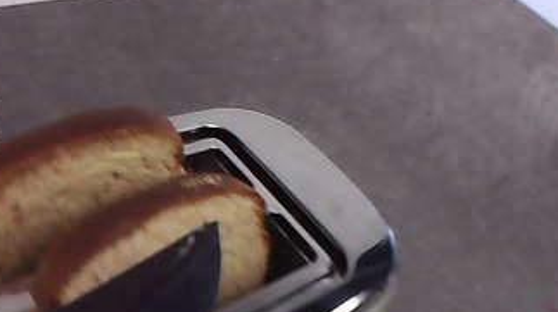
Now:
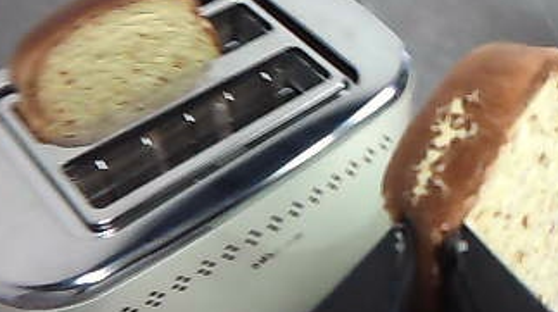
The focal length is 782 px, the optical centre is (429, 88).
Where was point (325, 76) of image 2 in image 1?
[309, 257]
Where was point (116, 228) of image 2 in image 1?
out of view
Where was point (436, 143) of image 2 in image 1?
moved
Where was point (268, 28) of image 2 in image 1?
[245, 186]
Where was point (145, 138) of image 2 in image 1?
hidden
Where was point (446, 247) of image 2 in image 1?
on the gripper
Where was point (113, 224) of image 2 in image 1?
out of view
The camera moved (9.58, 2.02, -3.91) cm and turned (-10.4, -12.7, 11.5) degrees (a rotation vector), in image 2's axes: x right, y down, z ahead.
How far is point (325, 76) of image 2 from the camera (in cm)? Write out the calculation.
In image 1: (309, 257)
Lens distortion: small
Without the rotation = (309, 257) rotated by (10.4, 12.7, -11.5) degrees = (504, 115)
Disparity in x = 504 - 325 = 179 px
Pixels from centre = 504 - 429 = 75 px
Depth = (focal length * move right - pixels from centre * move ahead) / disparity = (782 * 9.58 - 75 * (-3.91)) / 179 = (7491.56 - (-293.25)) / 179 = 7784.81 / 179 = 43.5 cm
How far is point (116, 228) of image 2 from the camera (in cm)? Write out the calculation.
In image 1: out of view, so can't triangulate
Estimated depth ~ 35.8 cm
